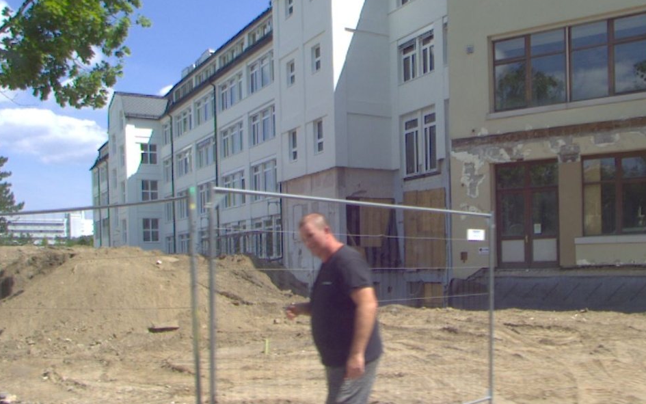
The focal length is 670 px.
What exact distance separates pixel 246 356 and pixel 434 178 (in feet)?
80.3

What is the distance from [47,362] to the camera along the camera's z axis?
35.1ft

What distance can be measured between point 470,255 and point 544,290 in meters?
2.82

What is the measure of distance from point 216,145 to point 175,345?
51490 mm

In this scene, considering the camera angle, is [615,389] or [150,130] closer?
[615,389]

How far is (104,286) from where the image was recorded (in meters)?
14.7

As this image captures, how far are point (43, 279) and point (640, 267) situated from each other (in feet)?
56.0

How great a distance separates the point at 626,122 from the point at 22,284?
17.9 meters

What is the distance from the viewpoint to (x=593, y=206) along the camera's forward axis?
21.5 m

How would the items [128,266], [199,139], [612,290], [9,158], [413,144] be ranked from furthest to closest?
1. [9,158]
2. [199,139]
3. [413,144]
4. [612,290]
5. [128,266]

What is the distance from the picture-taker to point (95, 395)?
783 cm

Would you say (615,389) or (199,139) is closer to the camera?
(615,389)

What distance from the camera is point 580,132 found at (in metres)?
21.7

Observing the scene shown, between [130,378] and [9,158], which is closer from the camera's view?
[130,378]

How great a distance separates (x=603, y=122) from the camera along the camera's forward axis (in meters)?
21.1

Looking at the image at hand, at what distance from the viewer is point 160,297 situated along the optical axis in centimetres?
1507

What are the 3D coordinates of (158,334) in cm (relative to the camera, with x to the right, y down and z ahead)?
(-339, 265, 1392)

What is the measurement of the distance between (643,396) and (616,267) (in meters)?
14.4

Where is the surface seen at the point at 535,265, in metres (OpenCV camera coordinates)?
(7.21, 2.07, 22.28)

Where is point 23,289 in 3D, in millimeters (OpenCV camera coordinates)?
(-7288, 2070, 16661)

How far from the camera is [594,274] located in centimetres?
2101

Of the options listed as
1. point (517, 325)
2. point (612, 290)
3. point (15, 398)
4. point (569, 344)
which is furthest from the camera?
point (612, 290)

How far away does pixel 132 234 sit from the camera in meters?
73.7
